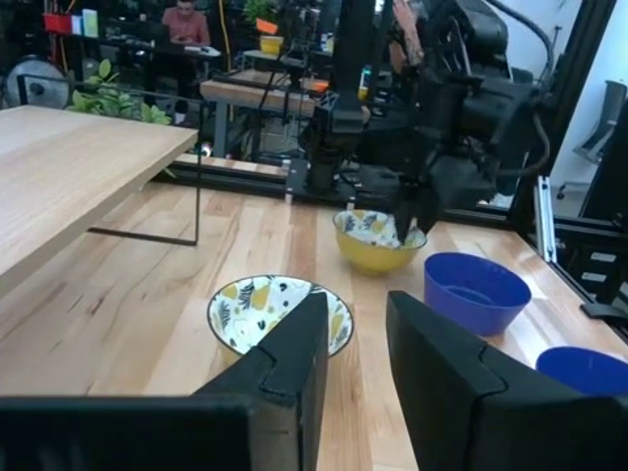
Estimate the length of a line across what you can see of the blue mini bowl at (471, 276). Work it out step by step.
Physical span ~ 11.9 cm
Edge pixels: (426, 266), (517, 315)
Span in pixels = sqrt((517 - 426)**2 + (315 - 266)**2) = 103 px
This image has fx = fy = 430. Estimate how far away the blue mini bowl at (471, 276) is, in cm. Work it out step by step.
Depth = focal length * physical span / span in pixels = 430 * 11.9 / 103 = 49.7 cm
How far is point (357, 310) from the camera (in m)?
0.479
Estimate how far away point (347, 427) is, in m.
0.331
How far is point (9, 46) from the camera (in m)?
3.727
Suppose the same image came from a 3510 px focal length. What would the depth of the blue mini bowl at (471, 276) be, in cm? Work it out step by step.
Depth = focal length * physical span / span in pixels = 3510 * 11.9 / 103 = 405.5 cm
